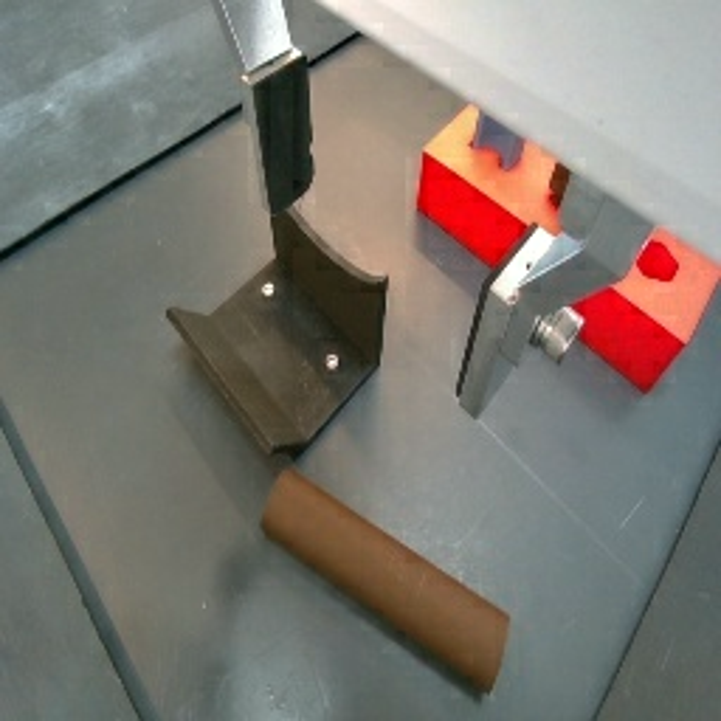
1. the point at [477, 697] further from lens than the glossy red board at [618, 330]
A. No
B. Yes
A. No
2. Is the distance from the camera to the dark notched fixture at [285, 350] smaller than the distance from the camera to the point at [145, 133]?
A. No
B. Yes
B. Yes
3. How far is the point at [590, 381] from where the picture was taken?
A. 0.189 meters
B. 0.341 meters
B. 0.341 meters
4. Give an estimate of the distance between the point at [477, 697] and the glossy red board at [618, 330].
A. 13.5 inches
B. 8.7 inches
B. 8.7 inches
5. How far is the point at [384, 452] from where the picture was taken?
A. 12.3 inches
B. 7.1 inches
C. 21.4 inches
A. 12.3 inches
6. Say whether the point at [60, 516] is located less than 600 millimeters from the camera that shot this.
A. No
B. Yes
B. Yes
